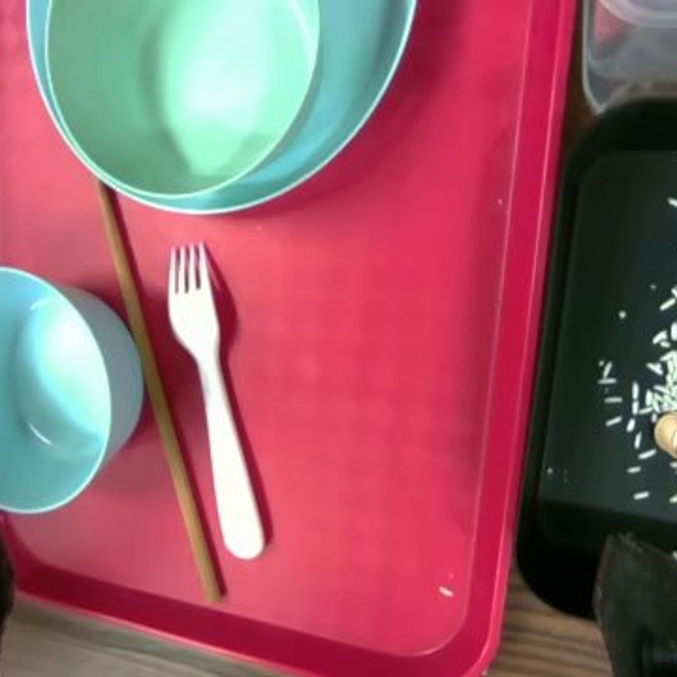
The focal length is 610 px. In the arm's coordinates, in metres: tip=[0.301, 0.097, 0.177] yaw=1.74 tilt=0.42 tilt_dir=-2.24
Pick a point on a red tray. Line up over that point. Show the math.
Red tray: at (380, 269)
Where the gripper would land: (425, 369)
Gap right in the image ≈ -0.020 m
Gap up in the image ≈ 0.043 m
Image right, in the arm's axes = (cos(yaw), sin(yaw)) = (cos(1.74), sin(1.74)) = (-0.168, 0.986)
Image up, in the arm's axes = (-sin(yaw), cos(yaw)) = (-0.986, -0.168)
Move = gap right × image right + gap up × image up = -0.020 × (-0.168, 0.986) + 0.043 × (-0.986, -0.168) = (-0.039, -0.027) m
Goal = tip + move = (0.301, 0.097) + (-0.039, -0.027) = (0.262, 0.070) m
Length of the move = √((-0.039)² + (-0.027)²) = 0.047 m
Lined up already (within 0.02 m)? 0.047 ≥ 0.02, so no
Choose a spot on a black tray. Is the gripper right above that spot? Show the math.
Black tray: at (619, 228)
Where the gripper would land: (425, 369)
Gap right in the image ≈ 0.075 m
Gap up in the image ≈ 0.060 m
Image right, in the arm's axes = (cos(yaw), sin(yaw)) = (cos(1.74), sin(1.74)) = (-0.168, 0.986)
Image up, in the arm's axes = (-sin(yaw), cos(yaw)) = (-0.986, -0.168)
Move = gap right × image right + gap up × image up = 0.075 × (-0.168, 0.986) + 0.060 × (-0.986, -0.168) = (-0.072, 0.064) m
Goal = tip + move = (0.301, 0.097) + (-0.072, 0.064) = (0.229, 0.161) m
Length of the move = √((-0.072)² + 0.064²) = 0.096 m
Lined up (within 0.02 m)? 0.096 ≥ 0.02, so no
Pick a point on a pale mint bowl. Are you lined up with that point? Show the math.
Pale mint bowl: at (27, 377)
Where the gripper would land: (425, 369)
Gap right in the image ≈ -0.217 m
Gap up in the image ≈ -0.018 m
Image right, in the arm's axes = (cos(yaw), sin(yaw)) = (cos(1.74), sin(1.74)) = (-0.168, 0.986)
Image up, in the arm's axes = (-sin(yaw), cos(yaw)) = (-0.986, -0.168)
Move = gap right × image right + gap up × image up = -0.217 × (-0.168, 0.986) + (-0.018) × (-0.986, -0.168) = (0.054, -0.211) m
Goal = tip + move = (0.301, 0.097) + (0.054, -0.211) = (0.355, -0.114) m
Length of the move = √(0.054² + (-0.211)²) = 0.218 m
Lined up (within 0.02 m)? 0.218 ≥ 0.02, so no
